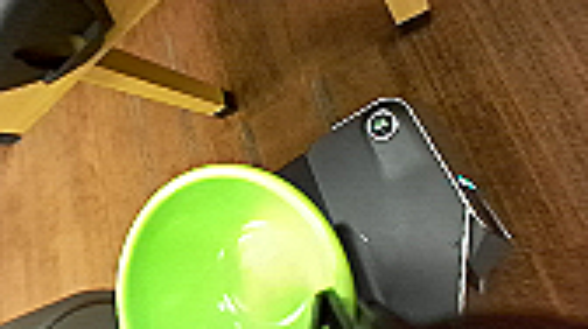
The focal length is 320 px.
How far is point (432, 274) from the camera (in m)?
0.488
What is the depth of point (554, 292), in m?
0.653
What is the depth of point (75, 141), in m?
1.852
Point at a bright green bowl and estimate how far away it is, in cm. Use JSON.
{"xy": [232, 257], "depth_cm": 18.1}
